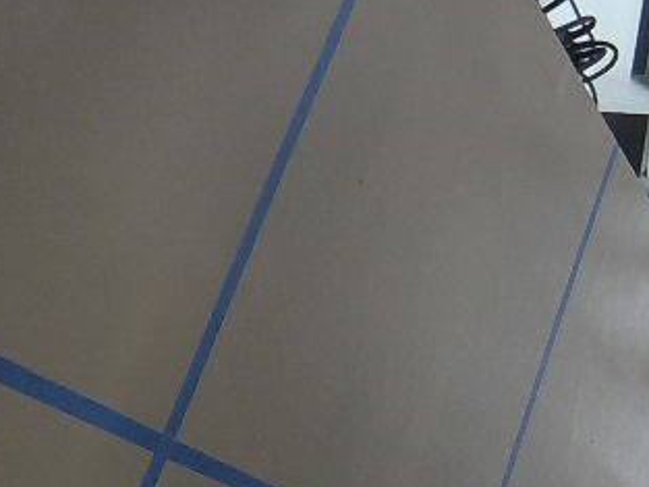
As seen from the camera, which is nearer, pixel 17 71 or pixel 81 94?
pixel 17 71

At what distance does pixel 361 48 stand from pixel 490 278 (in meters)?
0.24

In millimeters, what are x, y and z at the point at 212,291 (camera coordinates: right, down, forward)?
(-56, 24, 485)

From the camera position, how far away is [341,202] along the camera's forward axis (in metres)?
0.56

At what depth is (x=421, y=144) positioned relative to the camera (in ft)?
2.05

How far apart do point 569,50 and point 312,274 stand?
0.47m

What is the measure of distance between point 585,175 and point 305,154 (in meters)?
0.38

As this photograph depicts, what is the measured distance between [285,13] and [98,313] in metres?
0.19

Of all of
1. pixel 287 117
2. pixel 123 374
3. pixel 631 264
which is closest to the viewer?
pixel 123 374

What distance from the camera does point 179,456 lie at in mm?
483

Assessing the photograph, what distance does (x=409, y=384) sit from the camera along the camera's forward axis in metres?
0.66

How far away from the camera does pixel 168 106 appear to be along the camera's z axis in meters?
0.44

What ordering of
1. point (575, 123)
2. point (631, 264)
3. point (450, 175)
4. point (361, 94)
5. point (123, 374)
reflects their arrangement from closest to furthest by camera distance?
point (123, 374) → point (361, 94) → point (450, 175) → point (575, 123) → point (631, 264)

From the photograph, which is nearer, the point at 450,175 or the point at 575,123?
the point at 450,175

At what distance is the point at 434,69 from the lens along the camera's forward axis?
0.62 metres

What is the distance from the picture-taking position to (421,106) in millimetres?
619

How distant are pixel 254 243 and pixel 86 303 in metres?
0.11

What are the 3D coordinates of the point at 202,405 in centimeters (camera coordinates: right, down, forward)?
(-6.2, 8.2, 49.2)

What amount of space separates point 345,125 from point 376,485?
0.789 feet

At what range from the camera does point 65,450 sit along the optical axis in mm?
423

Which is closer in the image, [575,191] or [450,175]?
[450,175]

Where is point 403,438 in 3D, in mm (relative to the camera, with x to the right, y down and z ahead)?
(51, 129, 661)

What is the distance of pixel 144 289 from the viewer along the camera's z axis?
0.45 m
